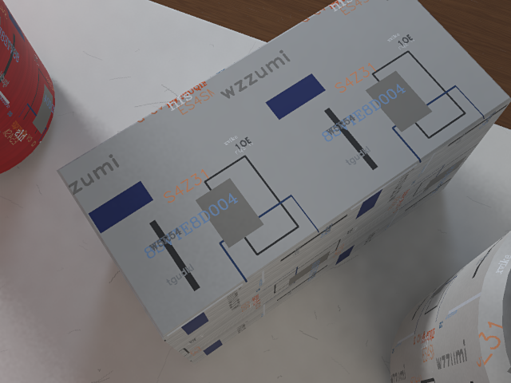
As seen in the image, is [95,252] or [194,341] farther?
[95,252]

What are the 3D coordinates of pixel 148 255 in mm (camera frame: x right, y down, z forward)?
(-29, 17, 169)

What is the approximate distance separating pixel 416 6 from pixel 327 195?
0.229ft

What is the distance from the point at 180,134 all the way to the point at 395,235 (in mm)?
110

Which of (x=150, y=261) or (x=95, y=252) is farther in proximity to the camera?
(x=95, y=252)

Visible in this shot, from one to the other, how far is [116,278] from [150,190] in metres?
0.08

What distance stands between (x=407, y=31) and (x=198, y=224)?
0.09 m

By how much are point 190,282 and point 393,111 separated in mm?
77

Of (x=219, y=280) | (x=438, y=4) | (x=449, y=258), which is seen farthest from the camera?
(x=438, y=4)

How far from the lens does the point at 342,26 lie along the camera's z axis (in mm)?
193

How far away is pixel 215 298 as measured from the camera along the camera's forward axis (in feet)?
0.54

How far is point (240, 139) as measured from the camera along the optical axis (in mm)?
181

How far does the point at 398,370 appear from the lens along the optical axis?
0.699ft

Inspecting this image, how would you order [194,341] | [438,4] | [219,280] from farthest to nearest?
[438,4] > [194,341] > [219,280]

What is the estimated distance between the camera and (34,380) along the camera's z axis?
0.765ft

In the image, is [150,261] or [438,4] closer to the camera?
[150,261]

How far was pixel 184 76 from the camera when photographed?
277mm

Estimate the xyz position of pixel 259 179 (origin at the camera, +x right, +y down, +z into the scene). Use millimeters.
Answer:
(1, -3, 176)

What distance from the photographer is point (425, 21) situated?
194 millimetres

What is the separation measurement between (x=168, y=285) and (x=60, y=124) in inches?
5.21

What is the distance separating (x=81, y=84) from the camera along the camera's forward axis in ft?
0.91

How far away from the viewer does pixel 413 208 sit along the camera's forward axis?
25.0 cm

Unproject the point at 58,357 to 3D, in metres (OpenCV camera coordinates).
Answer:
(-0.075, 0.063, 0.236)
